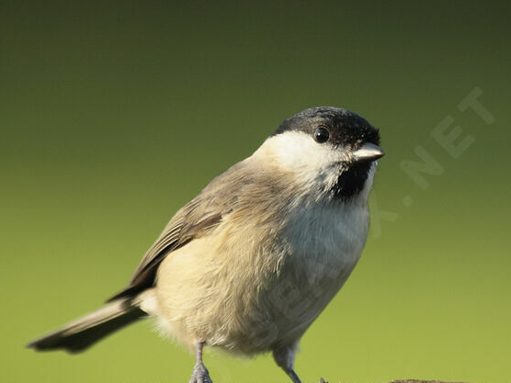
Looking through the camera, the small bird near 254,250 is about 27.3 centimeters away.
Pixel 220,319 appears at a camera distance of 28.3 centimeters.
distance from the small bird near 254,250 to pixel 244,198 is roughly 1.8 centimeters
